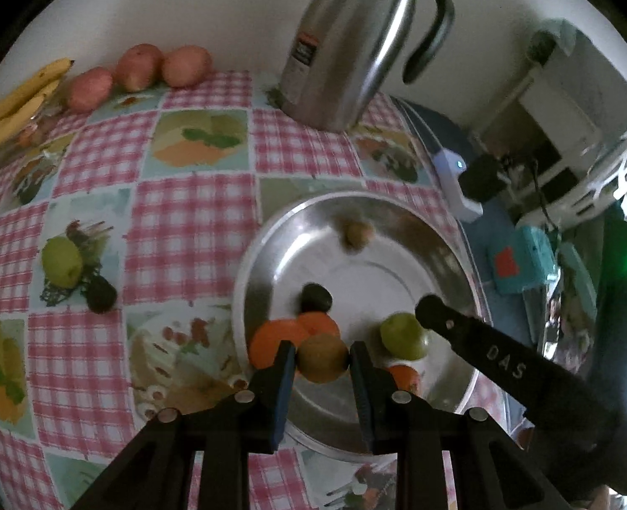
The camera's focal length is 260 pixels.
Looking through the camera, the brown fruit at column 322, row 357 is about 11.4 cm away.
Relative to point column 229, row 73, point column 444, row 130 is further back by 11.8 cm.
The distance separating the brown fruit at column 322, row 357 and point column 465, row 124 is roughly 65.1 cm.
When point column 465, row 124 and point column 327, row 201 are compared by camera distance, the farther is point column 465, row 124.
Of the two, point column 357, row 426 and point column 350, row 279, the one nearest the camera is point column 357, row 426.
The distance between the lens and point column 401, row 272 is 24.6 cm.
